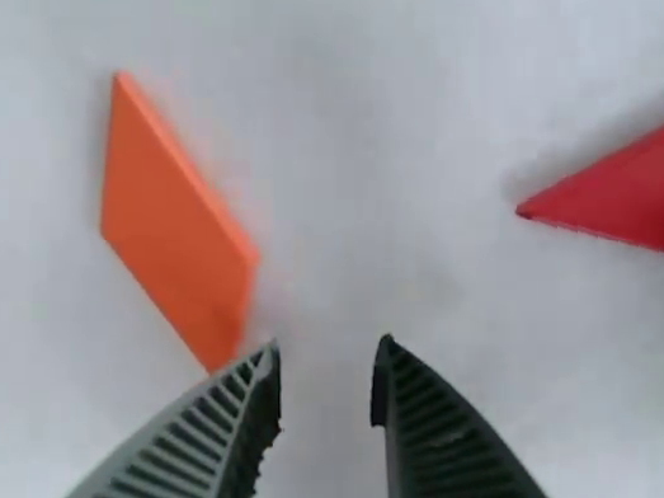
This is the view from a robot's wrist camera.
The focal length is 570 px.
the point at (197,71) depth from viewpoint - 126 mm.
depth to the orange parallelogram at (168,216) - 132 mm.
lens-to-point at (643,421) distance - 151 mm.
